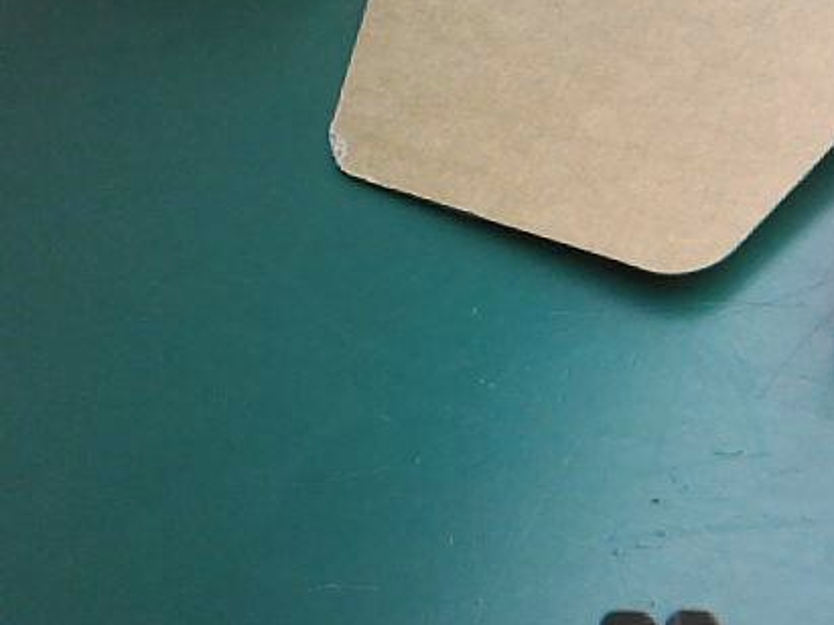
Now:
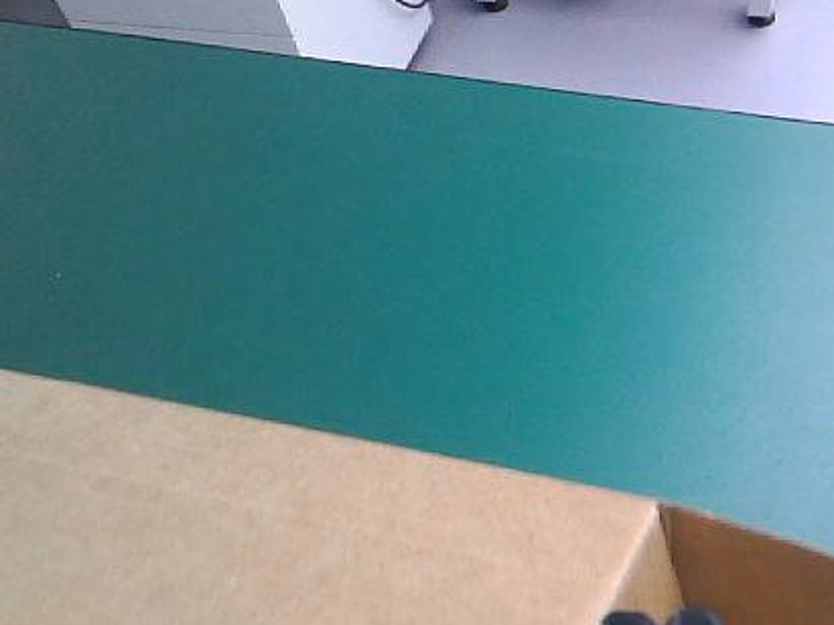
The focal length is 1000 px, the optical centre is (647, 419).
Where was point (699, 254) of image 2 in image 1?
out of view
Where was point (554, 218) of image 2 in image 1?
out of view
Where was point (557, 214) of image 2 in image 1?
out of view
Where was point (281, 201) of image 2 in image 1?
out of view
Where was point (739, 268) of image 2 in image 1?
out of view
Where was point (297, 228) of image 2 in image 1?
out of view
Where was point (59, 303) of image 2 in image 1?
out of view
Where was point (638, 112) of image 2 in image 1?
out of view
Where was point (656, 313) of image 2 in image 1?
out of view
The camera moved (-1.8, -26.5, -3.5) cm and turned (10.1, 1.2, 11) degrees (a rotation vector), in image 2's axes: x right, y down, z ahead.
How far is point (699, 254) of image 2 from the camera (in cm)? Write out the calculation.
Same point in image 1: out of view, so can't triangulate
Depth by eye ≈ 55.9 cm
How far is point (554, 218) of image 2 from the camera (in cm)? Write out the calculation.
Same point in image 1: out of view, so can't triangulate
Depth by eye ≈ 58.7 cm
